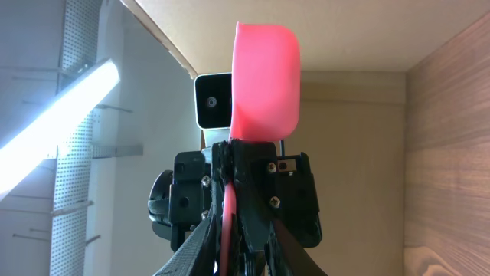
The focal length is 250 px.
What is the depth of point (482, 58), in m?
0.529
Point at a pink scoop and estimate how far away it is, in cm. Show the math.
Location: (263, 77)
Opposite edges: (264, 140), (268, 24)
Apparent span = √((268 − 264)² + (140 − 24)²) = 116 px
Physical span ≈ 5.8 cm
Depth = focal length × physical span / apparent span = 250 × 5.8 / 116 = 12.5 cm
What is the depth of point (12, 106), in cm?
169.7
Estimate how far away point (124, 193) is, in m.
2.250
